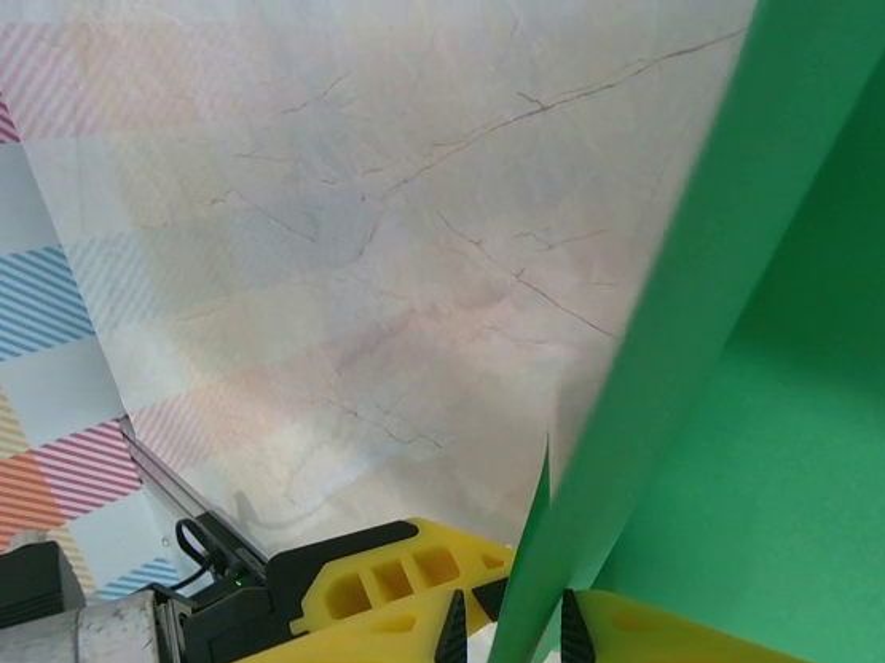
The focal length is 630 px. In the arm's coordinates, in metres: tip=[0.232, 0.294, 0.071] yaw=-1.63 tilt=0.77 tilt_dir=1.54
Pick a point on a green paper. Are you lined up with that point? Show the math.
Green paper: pixel (831, 513)
Where the gripper would land if it went straight down: (704, 461)
Error right in the picture ≈ 0.025 m
Error up in the picture ≈ 0.000 m
Picture right, in the arm's axes = (cos(yaw), sin(yaw)) = (cos(-1.63), sin(-1.63)) = (-0.059, -0.998)
Picture up, in the arm's axes = (-sin(yaw), cos(yaw)) = (0.998, -0.059)
Move = error right × picture right + error up × picture up = 0.025 × (-0.059, -0.998) + 0.000 × (0.998, -0.059) = (-0.001, -0.025) m
New position = tip + move = (0.232, 0.294) + (-0.001, -0.025) = (0.231, 0.269) m
Distance to move = √((-0.001)² + (-0.025)²) = 0.025 m
Lined up (within 0.02 m)? 0.025 ≥ 0.02, so no
